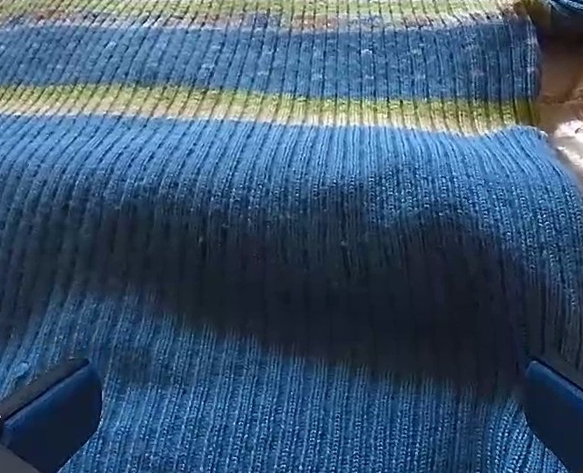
Out of pixel (233,296) and pixel (151,24), closest to the camera is pixel (233,296).
Measured point to point, pixel (165,191) and pixel (151,24) are 11 centimeters apart.
From where the picture was taken, pixel (165,191) is about 20 centimeters away.
Pixel (448,38) lies at roughly 25 centimeters from the camera.
